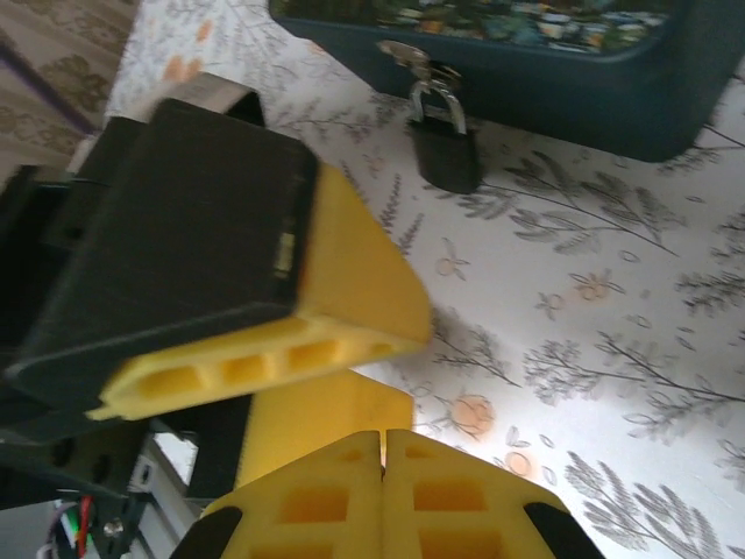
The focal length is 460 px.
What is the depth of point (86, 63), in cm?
55.9
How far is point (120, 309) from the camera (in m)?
0.065
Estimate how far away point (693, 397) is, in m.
0.145
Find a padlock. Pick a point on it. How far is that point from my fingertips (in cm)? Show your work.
Where the fingertips would meet: at (381, 452), depth: about 9.3 cm
Padlock: at (444, 144), depth: about 18.7 cm
Ahead = object depth - fingertip depth = 18.7 - 9.3 = 9.4 cm
Right of the fingertips: about 2.7 cm
Down from the fingertips: about -9.1 cm
Straight-line distance = sqrt(ahead^2 + right^2 + down^2) = sqrt(9.4^2 + 2.7^2 + (-9.1)^2) = 13.4 cm
